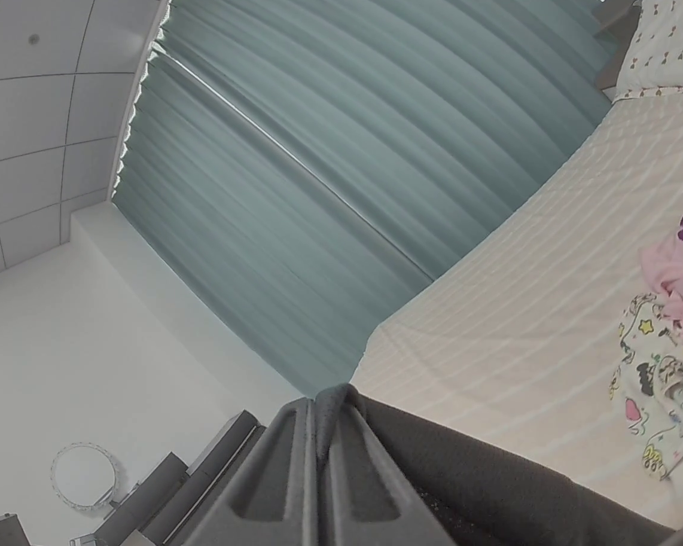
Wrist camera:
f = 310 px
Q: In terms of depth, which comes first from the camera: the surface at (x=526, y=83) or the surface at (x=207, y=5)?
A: surface at (x=526, y=83)
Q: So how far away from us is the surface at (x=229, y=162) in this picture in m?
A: 1.94
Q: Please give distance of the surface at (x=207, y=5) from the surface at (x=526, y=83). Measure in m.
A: 1.96
